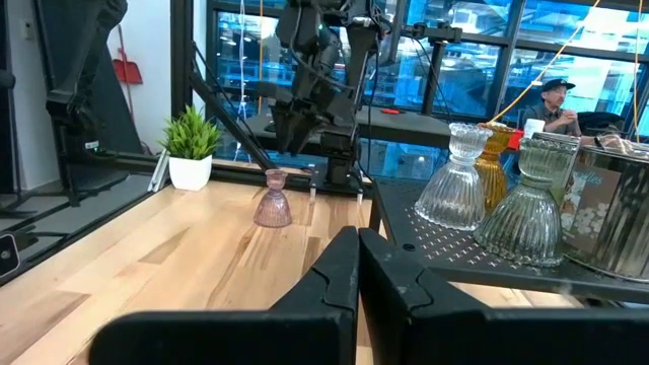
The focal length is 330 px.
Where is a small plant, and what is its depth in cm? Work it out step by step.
Location: (190, 132)
Opposite edges: (170, 153), (208, 121)
Span in the image = sqrt((208 - 170)^2 + (153 - 121)^2) = 50 px
Real span ≈ 10.0 cm
Distance = focal length * real span / span in the image = 330 * 10.0 / 50 = 66.0 cm
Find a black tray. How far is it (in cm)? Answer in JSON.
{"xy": [442, 247], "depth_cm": 26.1}
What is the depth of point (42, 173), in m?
2.27
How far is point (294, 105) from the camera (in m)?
0.52
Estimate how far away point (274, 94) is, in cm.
46.9
